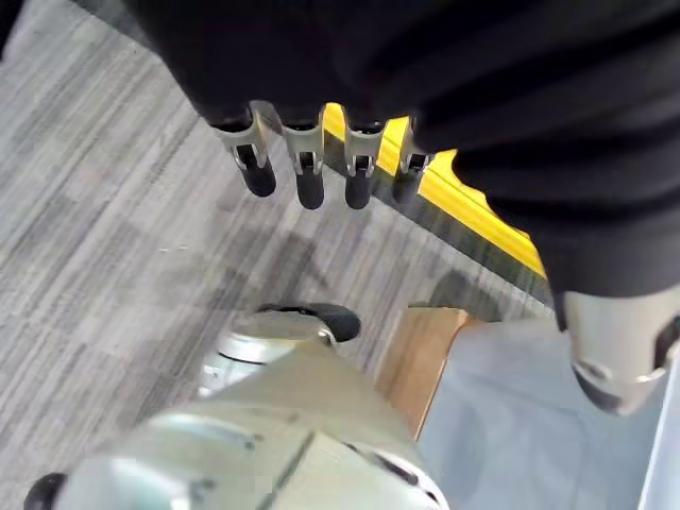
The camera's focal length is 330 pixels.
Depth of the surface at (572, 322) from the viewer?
3.7 in.
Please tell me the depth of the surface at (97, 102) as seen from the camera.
22.0 in.
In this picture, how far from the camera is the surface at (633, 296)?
2.9 in.
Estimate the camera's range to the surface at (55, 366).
19.9 in.
